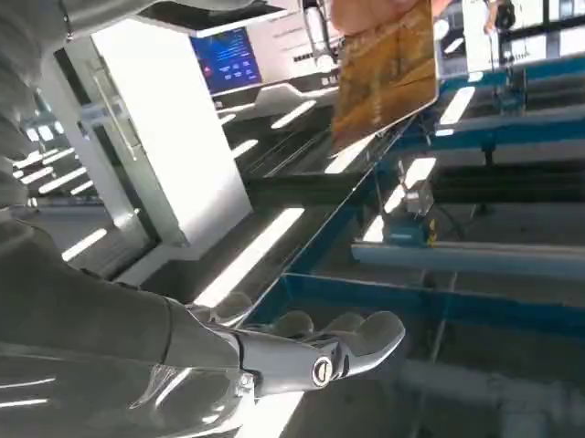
Find out if point (495,255) is farther than 3.7 m from the camera
A. Yes
B. No
B. No
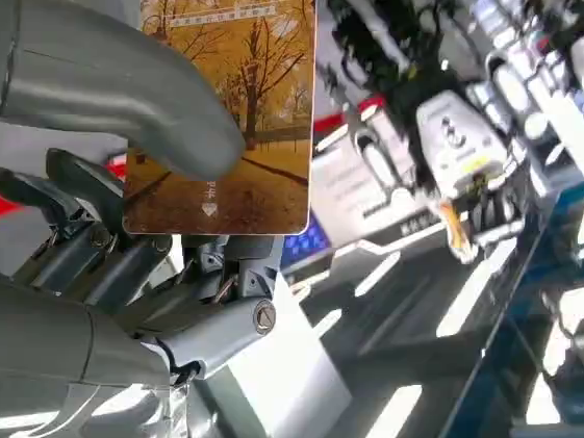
Find out if point (325,70) is farther than 5 m from the camera
A. Yes
B. No
B. No
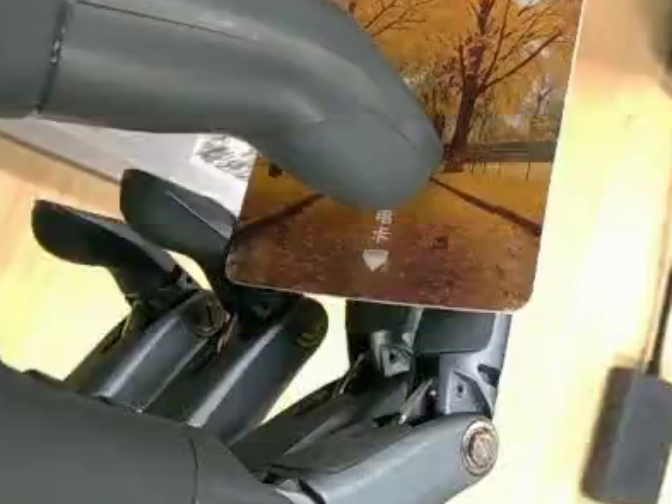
Find out if point (595,87) is farther than 0.72 m from the camera
A. No
B. Yes
A. No
